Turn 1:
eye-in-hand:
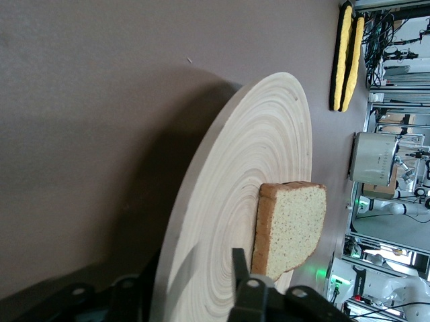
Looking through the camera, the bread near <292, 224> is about 30.1 cm away.
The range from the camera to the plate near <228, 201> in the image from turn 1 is 21.5 cm.
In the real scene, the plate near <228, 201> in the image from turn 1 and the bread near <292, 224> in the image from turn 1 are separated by 12.3 cm, point to point.
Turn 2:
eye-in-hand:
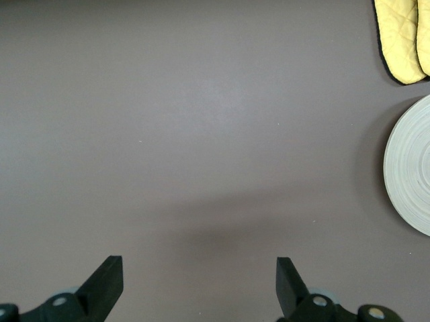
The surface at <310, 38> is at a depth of 50.4 cm.
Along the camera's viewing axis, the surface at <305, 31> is 50.3 cm out.
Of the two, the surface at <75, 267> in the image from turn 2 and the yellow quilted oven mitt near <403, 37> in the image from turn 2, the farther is the surface at <75, 267> in the image from turn 2.
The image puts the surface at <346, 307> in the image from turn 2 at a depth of 54.7 cm.
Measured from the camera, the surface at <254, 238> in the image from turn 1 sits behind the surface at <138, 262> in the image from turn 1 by 12.3 cm.
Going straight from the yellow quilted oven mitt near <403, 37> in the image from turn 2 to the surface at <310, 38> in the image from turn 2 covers 16.6 cm.
